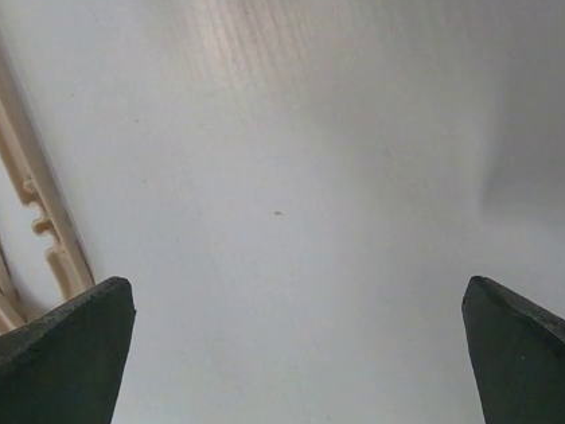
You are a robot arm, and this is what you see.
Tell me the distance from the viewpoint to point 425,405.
187mm

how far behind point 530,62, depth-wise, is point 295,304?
63mm

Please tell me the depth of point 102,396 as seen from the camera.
127mm

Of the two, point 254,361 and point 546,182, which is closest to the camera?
Point 546,182

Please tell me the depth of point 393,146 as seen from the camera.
172mm

